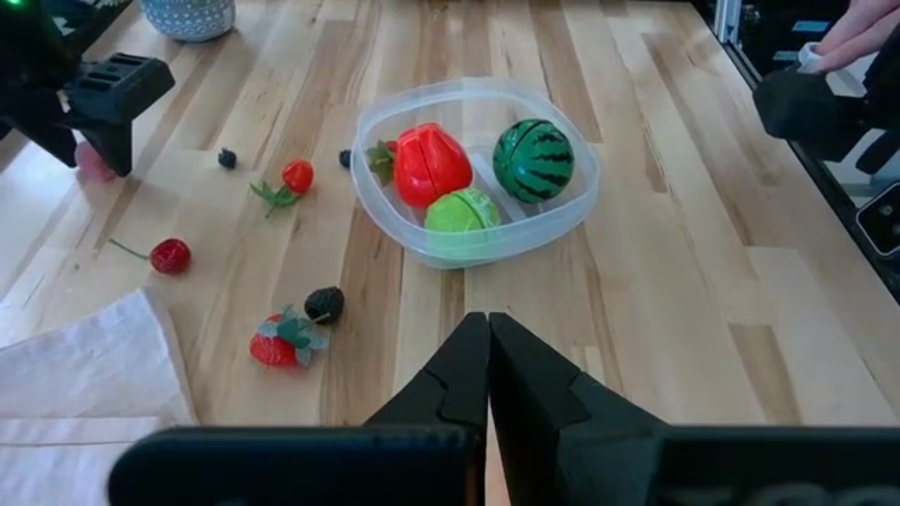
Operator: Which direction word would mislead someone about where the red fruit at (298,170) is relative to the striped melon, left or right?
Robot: right
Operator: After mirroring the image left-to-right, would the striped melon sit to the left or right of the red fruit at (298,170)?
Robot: left
